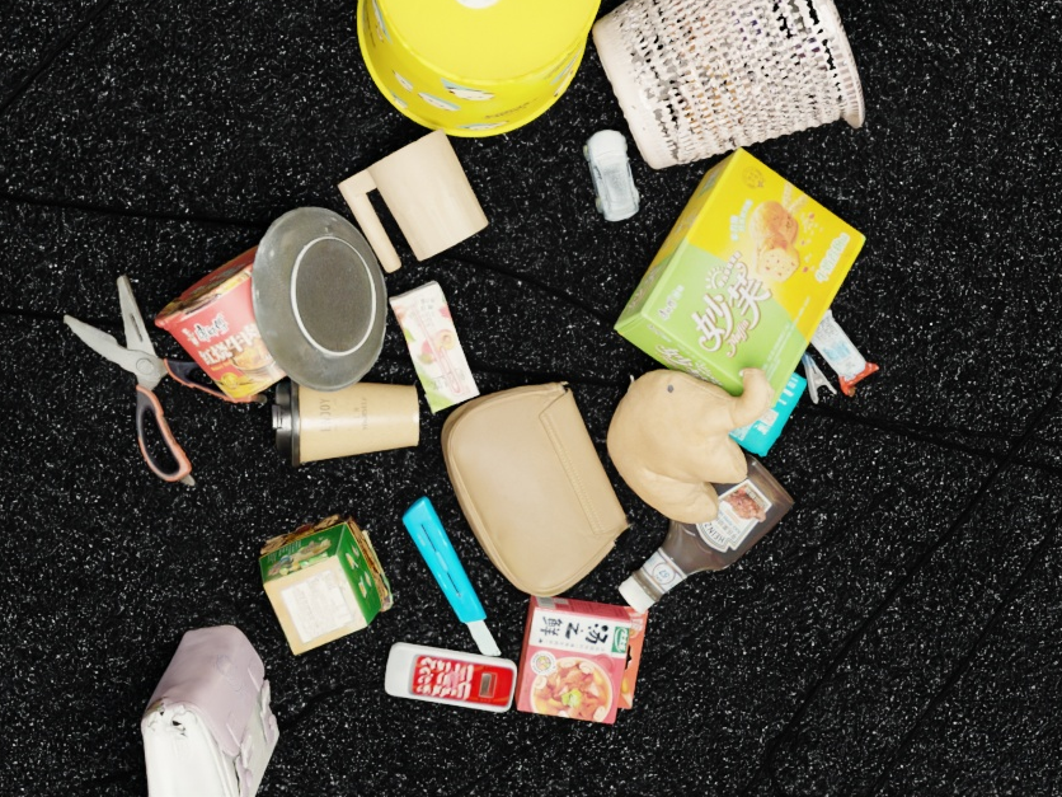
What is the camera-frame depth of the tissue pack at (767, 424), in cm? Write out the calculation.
Edge pixels: (737, 444), (805, 378)
Physical size across the line of sight ≈ 9.6 cm
Size in the image = √((805 − 737)² + (444 − 378)²) = 95 px
Focal length ≈ 1170 px
Distance = focal length × physical size ÷ size in the image = 1170 × 9.6 ÷ 95 = 118.2 cm
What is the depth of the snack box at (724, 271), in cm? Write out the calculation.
Edge pixels: (782, 176), (668, 368)
Physical size across the line of sight ≈ 21.5 cm
Size in the image = √((782 − 668)² + (368 − 176)²) = 223 px
Distance = focal length × physical size ÷ size in the image = 1170 × 21.5 ÷ 223 = 112.8 cm
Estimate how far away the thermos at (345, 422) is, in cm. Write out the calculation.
Edge pixels: (272, 422), (419, 422)
Physical size across the line of sight ≈ 14.6 cm
Size in the image = 419 − 272 = 147 px
Distance = focal length × physical size ÷ size in the image = 1170 × 14.6 ÷ 147 = 116.2 cm
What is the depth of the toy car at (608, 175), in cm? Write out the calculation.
Edge pixels: (602, 130), (622, 220)
Physical size across the line of sight ≈ 9.3 cm
Size in the image = √((622 − 602)² + (220 − 130)²) = 92 px
Distance = focal length × physical size ÷ size in the image = 1170 × 9.3 ÷ 92 = 118.3 cm
